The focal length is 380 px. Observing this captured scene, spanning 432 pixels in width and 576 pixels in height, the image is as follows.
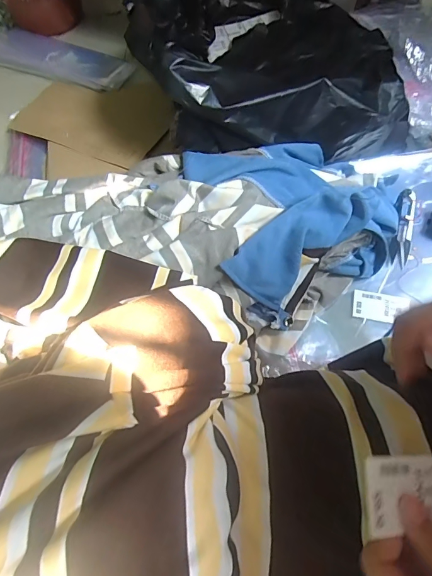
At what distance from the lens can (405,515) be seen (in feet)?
0.66

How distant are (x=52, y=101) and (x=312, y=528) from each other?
2.285 feet

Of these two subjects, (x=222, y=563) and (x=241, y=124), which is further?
(x=241, y=124)

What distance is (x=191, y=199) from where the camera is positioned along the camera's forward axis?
42.4 centimetres

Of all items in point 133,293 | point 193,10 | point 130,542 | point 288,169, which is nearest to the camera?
point 130,542

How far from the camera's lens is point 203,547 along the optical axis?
22.2cm

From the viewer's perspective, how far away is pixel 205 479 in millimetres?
238

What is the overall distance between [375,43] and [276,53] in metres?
0.14

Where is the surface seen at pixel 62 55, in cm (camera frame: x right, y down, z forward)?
(-28.8, -43.6, 67.3)

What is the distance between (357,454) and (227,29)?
0.64m

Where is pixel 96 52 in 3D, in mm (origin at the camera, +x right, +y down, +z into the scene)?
(-233, -460, 703)

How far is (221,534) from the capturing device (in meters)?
0.23

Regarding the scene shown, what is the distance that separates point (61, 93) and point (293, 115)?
427 mm

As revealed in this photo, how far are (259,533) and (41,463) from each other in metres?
0.15

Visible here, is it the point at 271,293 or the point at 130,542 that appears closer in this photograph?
the point at 130,542

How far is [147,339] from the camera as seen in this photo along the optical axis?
0.27 meters

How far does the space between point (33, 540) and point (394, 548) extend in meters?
0.19

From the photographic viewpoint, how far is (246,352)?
30.3 cm

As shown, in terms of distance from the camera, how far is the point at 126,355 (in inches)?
10.08

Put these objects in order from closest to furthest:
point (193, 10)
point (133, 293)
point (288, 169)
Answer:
point (133, 293)
point (288, 169)
point (193, 10)

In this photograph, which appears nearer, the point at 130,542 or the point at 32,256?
the point at 130,542

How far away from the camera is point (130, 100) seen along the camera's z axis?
0.61 m

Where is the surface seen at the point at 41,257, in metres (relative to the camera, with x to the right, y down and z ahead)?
(-0.206, -0.036, 0.441)
